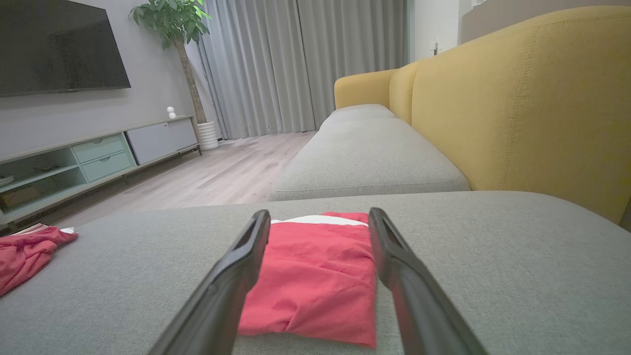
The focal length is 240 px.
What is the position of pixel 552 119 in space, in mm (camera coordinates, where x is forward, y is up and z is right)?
(458, 153, 463)

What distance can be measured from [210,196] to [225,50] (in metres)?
2.871

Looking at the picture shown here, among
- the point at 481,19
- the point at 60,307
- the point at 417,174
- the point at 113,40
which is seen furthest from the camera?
the point at 113,40

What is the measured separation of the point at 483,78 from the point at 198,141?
3175 millimetres

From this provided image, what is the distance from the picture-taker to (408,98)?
1.524 m

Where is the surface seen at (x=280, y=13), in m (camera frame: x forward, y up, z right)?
(3.177, 2.439, -0.466)

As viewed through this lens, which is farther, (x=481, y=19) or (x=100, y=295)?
(x=481, y=19)

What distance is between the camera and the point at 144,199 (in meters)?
1.814

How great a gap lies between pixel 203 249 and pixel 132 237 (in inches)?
7.27

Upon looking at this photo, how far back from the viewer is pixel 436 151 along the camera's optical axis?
0.788 m

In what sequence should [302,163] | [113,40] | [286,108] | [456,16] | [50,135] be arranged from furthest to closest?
1. [286,108]
2. [113,40]
3. [50,135]
4. [456,16]
5. [302,163]

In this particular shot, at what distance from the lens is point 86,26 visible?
199.2 centimetres

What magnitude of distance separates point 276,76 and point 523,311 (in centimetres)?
386.7

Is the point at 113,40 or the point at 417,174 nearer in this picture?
the point at 417,174

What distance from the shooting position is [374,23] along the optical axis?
3.049 meters

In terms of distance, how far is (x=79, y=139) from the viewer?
5.642ft

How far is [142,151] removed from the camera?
222.6 cm

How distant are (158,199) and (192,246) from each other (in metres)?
1.696

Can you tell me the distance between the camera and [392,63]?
3192mm

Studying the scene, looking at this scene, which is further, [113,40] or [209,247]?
[113,40]

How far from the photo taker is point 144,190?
2.059 meters

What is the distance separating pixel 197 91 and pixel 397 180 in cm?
373.4

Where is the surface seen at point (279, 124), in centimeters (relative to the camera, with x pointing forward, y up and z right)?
(380.8, 114.7, -56.6)
